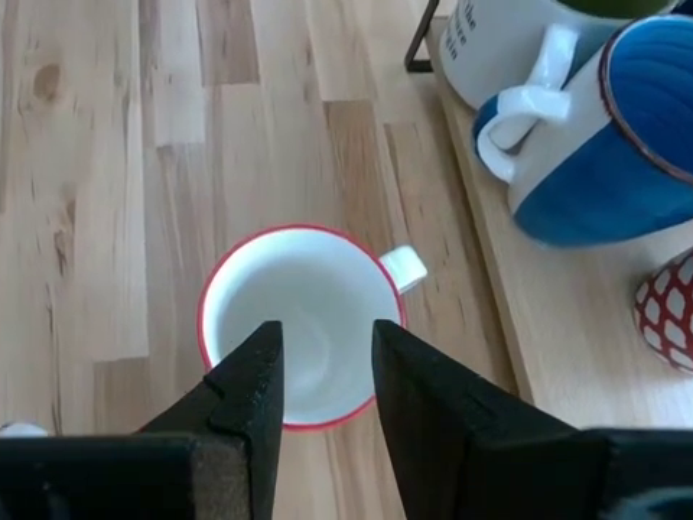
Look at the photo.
Question: Would a person facing the camera see the handle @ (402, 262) to the right of the red-patterned mug @ (687, 298)?
Answer: Yes

Question: If the arm slides the handle to the right in the image, does that move it toward or away from the blue mug @ (622, 168)?
Answer: Toward

Question: Turning the image 90 degrees clockwise, in which half would the red-patterned mug @ (687, 298) land, bottom or top?
Answer: Bottom

Question: To drag the blue mug @ (622, 168) away from the centre of the photo, which way should it be pulled, left or right?
Answer: Right

